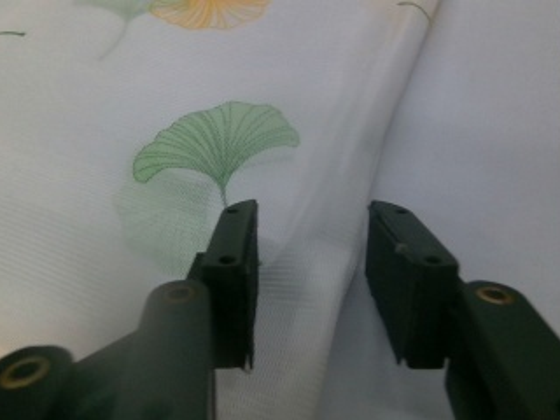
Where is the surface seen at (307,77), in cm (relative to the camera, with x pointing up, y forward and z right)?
(5.3, 15.2, 1.1)

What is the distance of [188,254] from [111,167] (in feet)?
0.165

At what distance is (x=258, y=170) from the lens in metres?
0.131

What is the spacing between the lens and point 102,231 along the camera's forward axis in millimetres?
120

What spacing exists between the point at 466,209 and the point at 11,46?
0.648 feet

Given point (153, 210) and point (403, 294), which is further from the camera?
point (153, 210)

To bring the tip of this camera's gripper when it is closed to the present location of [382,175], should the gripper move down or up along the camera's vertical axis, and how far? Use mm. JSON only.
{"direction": "up", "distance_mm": 20}

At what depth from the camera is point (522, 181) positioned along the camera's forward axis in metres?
0.126

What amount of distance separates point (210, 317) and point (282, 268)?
3.6 cm

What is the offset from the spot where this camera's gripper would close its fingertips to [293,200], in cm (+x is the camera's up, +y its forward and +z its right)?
(1.2, 1.2, -0.4)

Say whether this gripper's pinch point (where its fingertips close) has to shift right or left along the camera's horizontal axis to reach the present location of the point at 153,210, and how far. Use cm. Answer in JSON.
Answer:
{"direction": "left", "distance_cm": 5.0}

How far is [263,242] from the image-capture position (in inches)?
4.04

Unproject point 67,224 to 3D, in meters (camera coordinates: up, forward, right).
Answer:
(-0.005, 0.122, -0.069)

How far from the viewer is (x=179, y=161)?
0.437 ft

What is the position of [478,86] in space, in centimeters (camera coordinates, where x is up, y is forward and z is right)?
(4.8, 14.7, 7.7)

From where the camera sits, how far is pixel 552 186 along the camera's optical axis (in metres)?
0.125

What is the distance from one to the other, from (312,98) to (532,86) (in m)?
0.086

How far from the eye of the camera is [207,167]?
13.2 centimetres

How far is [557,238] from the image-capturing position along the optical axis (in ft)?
0.380

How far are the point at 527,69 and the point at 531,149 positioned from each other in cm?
4.2

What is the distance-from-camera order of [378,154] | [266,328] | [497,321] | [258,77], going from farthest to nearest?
[258,77] → [378,154] → [266,328] → [497,321]

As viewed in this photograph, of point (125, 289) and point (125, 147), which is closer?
point (125, 289)

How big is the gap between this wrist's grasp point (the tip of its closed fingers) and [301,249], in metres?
0.010

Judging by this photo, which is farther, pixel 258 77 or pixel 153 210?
pixel 258 77

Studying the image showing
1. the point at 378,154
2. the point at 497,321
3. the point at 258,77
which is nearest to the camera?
the point at 497,321

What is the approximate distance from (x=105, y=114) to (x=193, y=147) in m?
0.040

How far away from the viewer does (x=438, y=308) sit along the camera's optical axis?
0.235 feet
